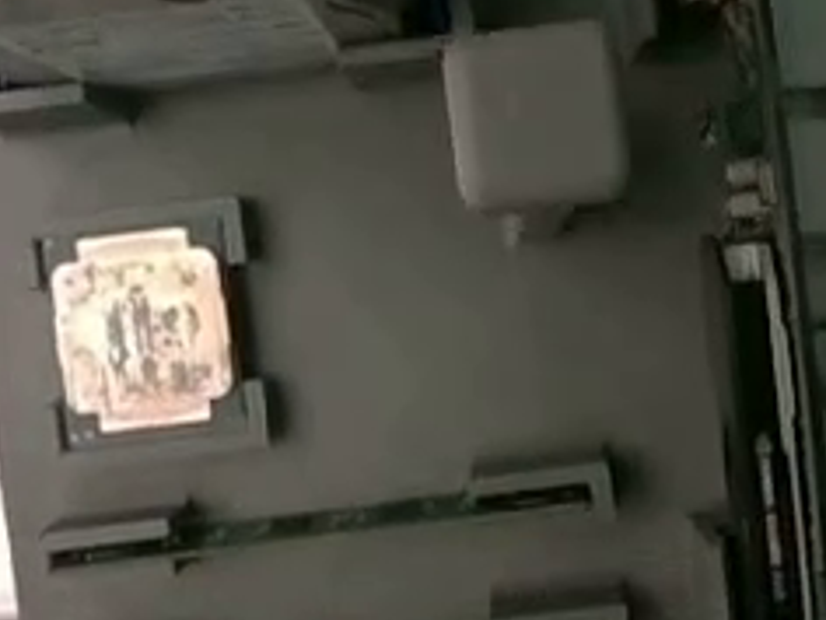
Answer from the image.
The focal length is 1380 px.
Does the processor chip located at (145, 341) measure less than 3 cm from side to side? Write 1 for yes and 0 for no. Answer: 0
